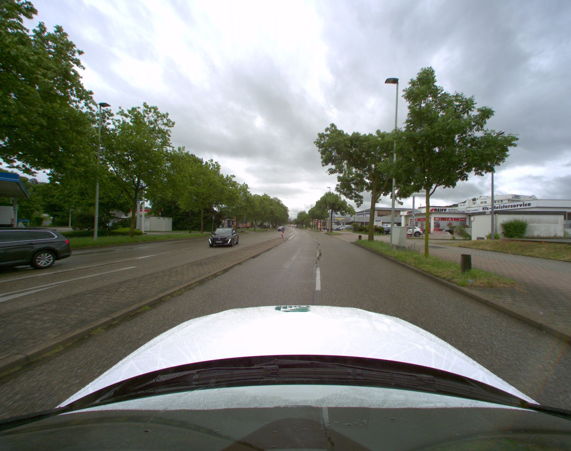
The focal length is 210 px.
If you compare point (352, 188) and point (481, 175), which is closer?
point (481, 175)

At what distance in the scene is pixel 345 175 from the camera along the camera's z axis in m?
19.0

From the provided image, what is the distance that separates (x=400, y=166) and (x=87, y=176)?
1711cm

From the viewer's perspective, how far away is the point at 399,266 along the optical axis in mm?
7868

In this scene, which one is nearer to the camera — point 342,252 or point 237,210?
point 342,252

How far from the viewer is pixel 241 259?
9.43 metres

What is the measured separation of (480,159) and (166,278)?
35.5ft

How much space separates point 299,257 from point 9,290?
8917 mm

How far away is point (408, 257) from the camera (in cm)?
885

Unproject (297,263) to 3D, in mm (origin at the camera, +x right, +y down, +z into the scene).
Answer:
(509, 1536, 8848)

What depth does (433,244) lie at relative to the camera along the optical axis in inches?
655

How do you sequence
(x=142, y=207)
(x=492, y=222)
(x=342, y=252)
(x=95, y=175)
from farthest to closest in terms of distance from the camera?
(x=142, y=207)
(x=492, y=222)
(x=95, y=175)
(x=342, y=252)

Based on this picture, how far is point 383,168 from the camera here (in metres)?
9.74

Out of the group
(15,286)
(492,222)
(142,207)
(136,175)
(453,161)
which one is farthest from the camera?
(142,207)

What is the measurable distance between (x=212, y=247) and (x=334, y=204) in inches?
1213

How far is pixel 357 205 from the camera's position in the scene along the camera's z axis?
20690 mm

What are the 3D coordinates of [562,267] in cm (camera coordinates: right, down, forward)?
(958, 142, 723)

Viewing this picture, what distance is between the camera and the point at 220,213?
49.5 m

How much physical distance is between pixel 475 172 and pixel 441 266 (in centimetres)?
414

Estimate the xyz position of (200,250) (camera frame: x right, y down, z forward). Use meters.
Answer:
(-5.13, 1.51, 13.11)

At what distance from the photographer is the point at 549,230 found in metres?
16.6

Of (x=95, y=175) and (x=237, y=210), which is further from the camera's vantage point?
(x=237, y=210)

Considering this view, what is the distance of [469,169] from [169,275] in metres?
10.9
